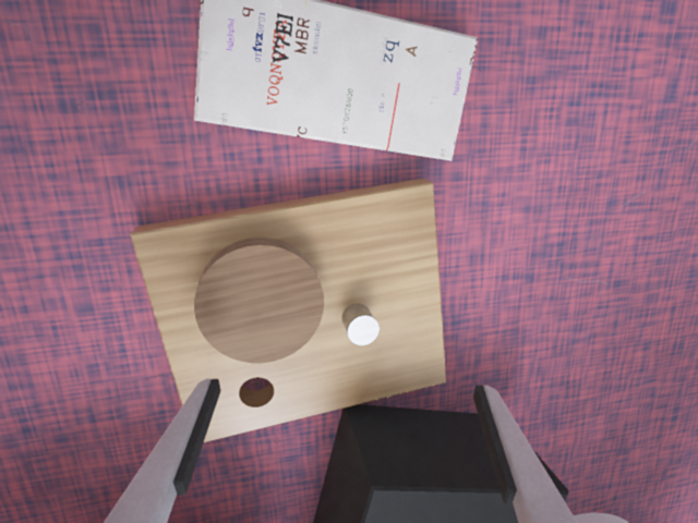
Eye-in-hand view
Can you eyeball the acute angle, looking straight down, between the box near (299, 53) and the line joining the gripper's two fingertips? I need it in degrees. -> 8
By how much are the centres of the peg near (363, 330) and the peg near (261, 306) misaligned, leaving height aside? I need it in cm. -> 3.1
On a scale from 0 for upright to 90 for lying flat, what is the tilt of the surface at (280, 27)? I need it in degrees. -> 90
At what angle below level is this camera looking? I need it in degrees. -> 69
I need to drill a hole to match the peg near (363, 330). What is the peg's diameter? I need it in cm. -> 0.9
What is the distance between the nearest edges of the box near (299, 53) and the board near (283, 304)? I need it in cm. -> 0.7
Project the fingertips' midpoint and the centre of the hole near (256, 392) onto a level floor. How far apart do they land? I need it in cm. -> 2.9
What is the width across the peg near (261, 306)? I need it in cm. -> 3.5
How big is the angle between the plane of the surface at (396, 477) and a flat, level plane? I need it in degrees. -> 90
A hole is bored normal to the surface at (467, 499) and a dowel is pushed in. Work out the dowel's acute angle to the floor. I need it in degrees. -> 90
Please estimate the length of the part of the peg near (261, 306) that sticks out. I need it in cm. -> 0.9
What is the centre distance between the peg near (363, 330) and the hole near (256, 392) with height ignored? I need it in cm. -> 3.9
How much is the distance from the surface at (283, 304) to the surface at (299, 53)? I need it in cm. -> 6.6
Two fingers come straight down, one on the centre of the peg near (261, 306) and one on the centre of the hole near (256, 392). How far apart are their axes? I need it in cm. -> 3.3
